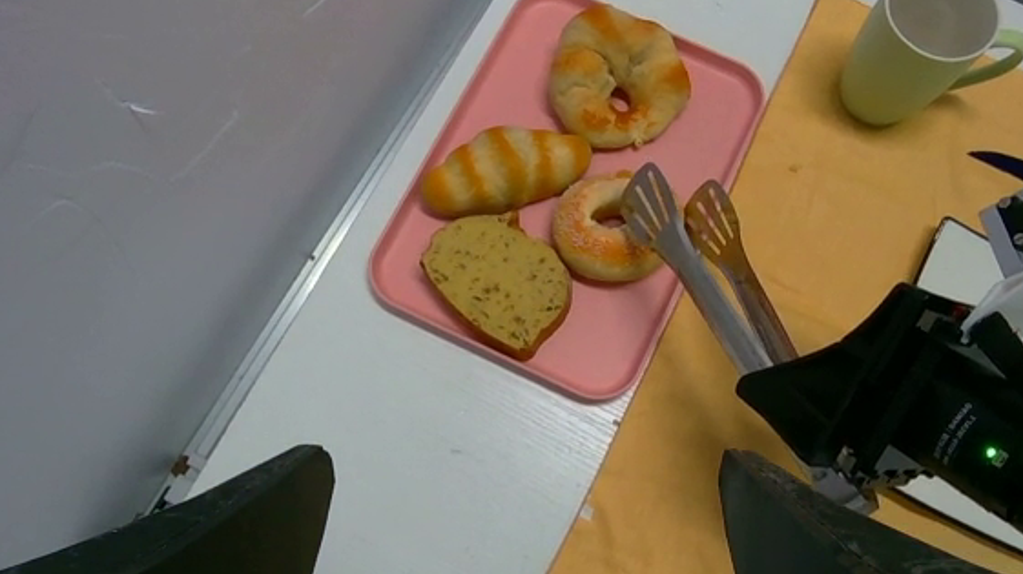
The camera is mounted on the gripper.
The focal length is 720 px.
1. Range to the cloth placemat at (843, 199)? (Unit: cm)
56.5 centimeters
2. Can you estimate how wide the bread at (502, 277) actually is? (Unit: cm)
8.0 centimeters
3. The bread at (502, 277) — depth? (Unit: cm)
52.2 centimeters
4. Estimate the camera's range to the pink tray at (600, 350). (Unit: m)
0.536 meters
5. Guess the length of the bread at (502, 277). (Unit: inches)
4.4 inches
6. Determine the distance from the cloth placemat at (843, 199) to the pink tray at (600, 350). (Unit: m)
0.231 meters
